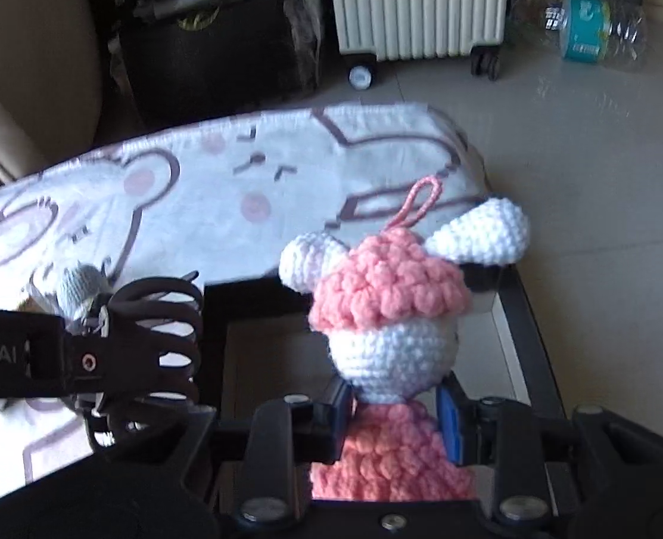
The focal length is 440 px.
Depth of the surface at (322, 300) from the viewer? (in centimetres) A rough figure will do. Answer: 14 cm
I'd like the distance from the camera to the surface at (565, 220). (in centimetres) A rough figure will do. Answer: 58 cm
How far off is the surface at (255, 462) from whoever took this picture? (in centimetres) A rough figure will do. Answer: 7 cm
